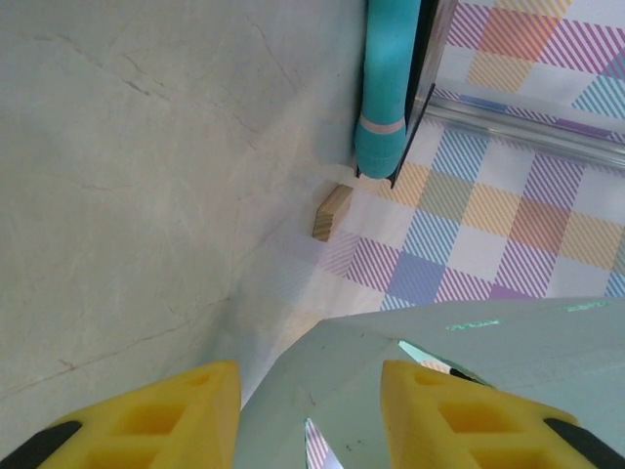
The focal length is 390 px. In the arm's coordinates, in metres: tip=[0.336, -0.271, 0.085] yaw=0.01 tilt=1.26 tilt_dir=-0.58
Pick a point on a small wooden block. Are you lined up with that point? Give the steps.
Small wooden block: at (333, 210)
Where the gripper would land, going straight down: (90, 293)
Error right in the image ≈ 0.164 m
Error up in the image ≈ -0.163 m, ignoring height (the point only appears above the landing spot because of the viewpoint)
Image right, in the arm's axes = (cos(yaw), sin(yaw)) = (cos(0.01), sin(0.01)) = (1.000, 0.010)
Image up, in the arm's axes = (-sin(yaw), cos(yaw)) = (-0.010, 1.000)
Move = error right × image right + error up × image up = 0.164 × (1.000, 0.010) + (-0.163) × (-0.010, 1.000) = (0.166, -0.161) m
New position = tip + move = (0.336, -0.271) + (0.166, -0.161) = (0.502, -0.432) m
Distance to move = √(0.166² + (-0.161)²) = 0.231 m
Lined up (within 0.02 m)? 0.231 ≥ 0.02, so no
